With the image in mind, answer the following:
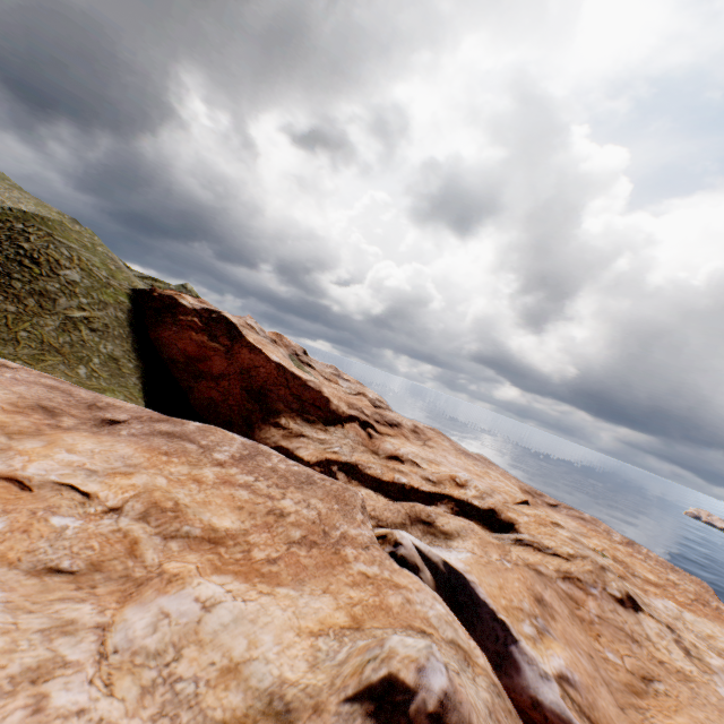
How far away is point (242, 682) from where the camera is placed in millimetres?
9336

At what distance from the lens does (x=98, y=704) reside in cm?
809

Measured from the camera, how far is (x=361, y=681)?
909cm

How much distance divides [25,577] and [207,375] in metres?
24.8

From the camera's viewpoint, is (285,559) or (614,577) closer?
(285,559)

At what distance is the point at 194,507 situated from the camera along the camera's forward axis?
15367 millimetres

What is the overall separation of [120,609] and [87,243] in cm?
3849

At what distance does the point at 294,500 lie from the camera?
1778 cm

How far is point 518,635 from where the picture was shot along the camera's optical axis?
15.2 metres

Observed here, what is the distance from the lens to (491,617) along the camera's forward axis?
51.1ft

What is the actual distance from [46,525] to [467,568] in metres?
17.1

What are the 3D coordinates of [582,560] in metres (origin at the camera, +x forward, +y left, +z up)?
(25.64, -15.58, -14.06)

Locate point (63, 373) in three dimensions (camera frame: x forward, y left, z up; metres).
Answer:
(24.64, 20.29, -0.81)

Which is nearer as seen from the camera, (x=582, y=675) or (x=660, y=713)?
(x=582, y=675)

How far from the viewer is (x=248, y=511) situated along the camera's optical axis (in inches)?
636

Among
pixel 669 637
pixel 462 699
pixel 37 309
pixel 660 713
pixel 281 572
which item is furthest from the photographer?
pixel 37 309

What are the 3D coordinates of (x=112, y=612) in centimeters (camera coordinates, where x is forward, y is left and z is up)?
(1023, 705, -708)

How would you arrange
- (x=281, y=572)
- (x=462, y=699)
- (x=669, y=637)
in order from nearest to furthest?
(x=462, y=699) < (x=281, y=572) < (x=669, y=637)

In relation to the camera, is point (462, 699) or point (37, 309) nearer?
point (462, 699)

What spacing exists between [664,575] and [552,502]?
41.4 ft

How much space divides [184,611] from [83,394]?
15.5 metres

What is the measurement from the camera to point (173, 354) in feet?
112

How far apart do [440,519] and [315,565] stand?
944 cm
